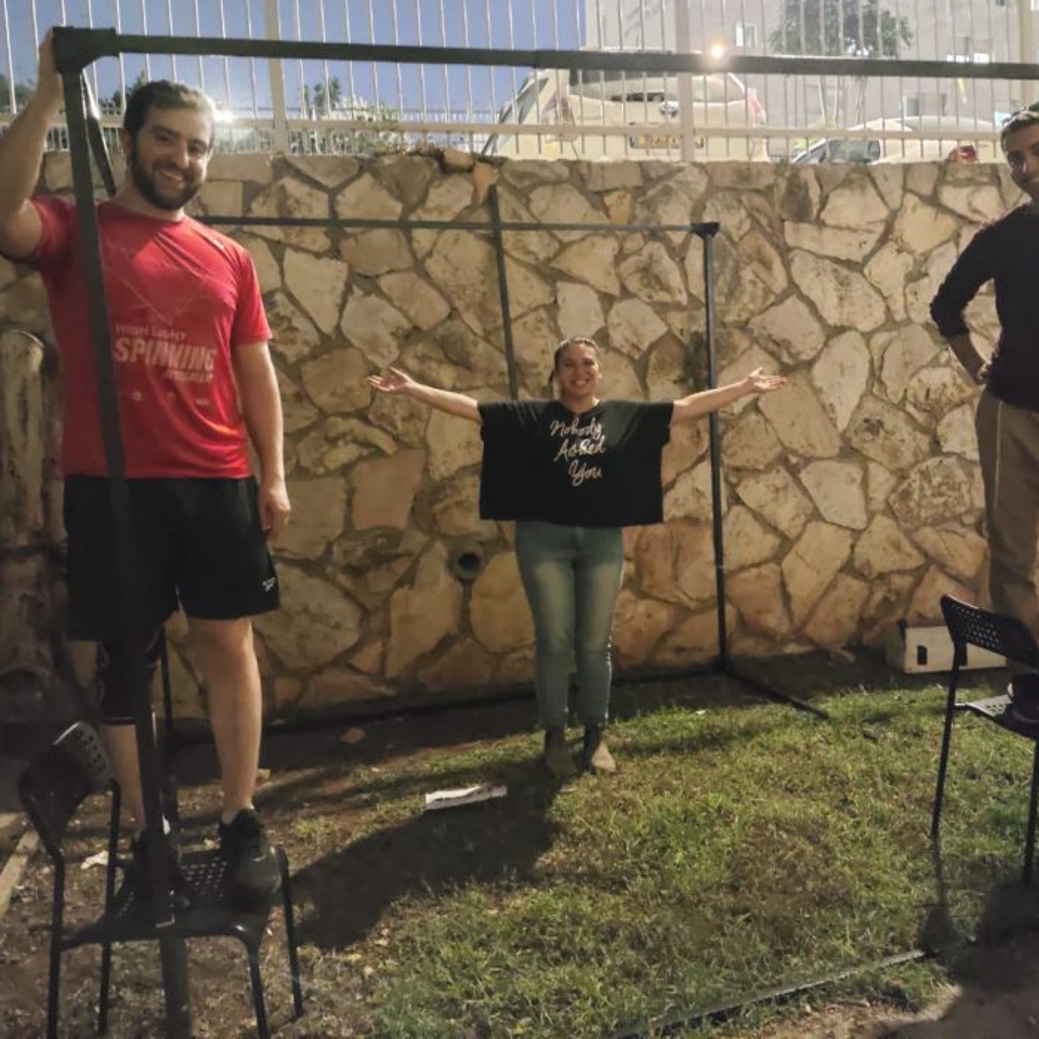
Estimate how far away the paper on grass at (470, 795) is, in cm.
318.8
